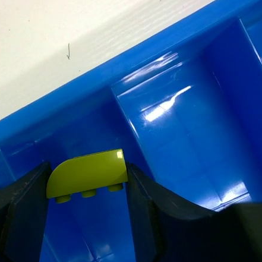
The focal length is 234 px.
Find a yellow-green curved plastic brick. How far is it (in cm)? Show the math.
Pixel: (84, 168)
Edges: (47, 184), (126, 167)
Size in the image = √((126 − 47)² + (184 − 167)²) = 81 px
Real size ≈ 4.7 cm
Depth = focal length × real size ÷ size in the image = 234 × 4.7 ÷ 81 = 13.6 cm
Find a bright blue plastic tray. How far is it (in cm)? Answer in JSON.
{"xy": [173, 113], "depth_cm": 19.2}
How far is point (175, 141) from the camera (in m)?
0.193
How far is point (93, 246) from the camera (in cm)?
20.7
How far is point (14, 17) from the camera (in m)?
0.201
